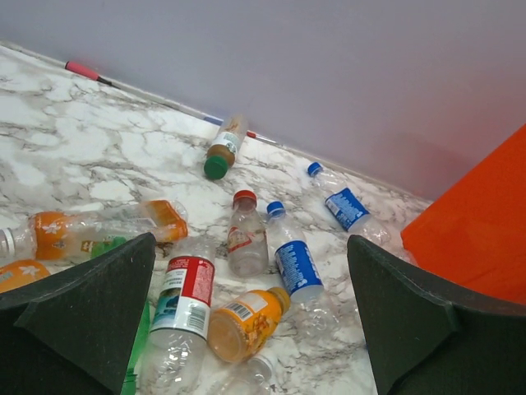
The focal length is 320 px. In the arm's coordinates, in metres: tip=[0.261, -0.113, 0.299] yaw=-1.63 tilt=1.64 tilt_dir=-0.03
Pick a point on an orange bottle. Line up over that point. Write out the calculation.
Orange bottle: pixel (242, 325)
Where the gripper would land: (134, 392)
Offset right in the image ~ 0.088 m
Offset up in the image ~ 0.061 m
Image right, in the arm's axes = (cos(yaw), sin(yaw)) = (cos(-1.63), sin(-1.63)) = (-0.059, -0.998)
Image up, in the arm's axes = (-sin(yaw), cos(yaw)) = (0.998, -0.059)
Move = offset right * image right + offset up * image up = 0.088 * (-0.059, -0.998) + 0.061 * (0.998, -0.059) = (0.056, -0.091) m
Goal = tip + move = (0.261, -0.113) + (0.056, -0.091) = (0.317, -0.204) m
Length of the move = sqrt(0.056**2 + (-0.091)**2) = 0.107 m
Lined up to begin with (within 0.02 m)? 0.107 >= 0.02, so no
